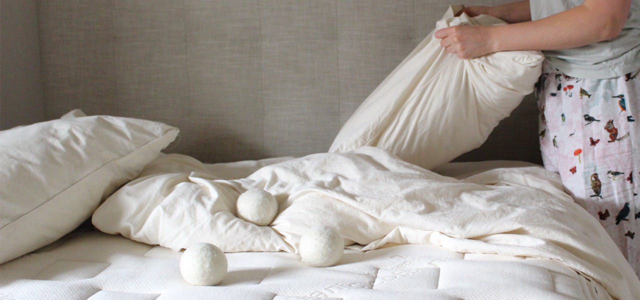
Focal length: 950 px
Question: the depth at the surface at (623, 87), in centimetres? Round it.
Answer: 195 cm

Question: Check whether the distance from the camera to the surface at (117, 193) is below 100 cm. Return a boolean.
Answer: false

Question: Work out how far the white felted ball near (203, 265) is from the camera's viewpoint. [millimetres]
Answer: 1549 mm

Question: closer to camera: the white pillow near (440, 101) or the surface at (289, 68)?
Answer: the white pillow near (440, 101)

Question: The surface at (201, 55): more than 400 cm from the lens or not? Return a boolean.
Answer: false

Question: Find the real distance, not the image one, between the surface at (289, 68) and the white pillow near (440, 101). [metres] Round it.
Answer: 0.50 m

